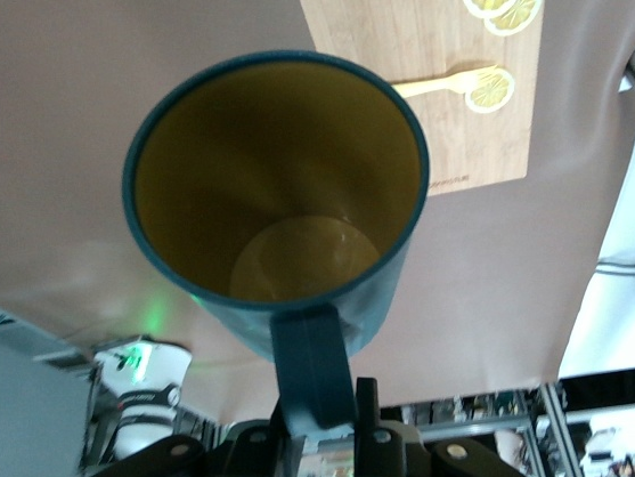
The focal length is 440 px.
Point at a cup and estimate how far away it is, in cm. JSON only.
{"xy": [275, 183], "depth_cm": 18.8}
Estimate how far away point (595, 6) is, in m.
0.457
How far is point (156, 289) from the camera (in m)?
0.859
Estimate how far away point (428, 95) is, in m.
0.525
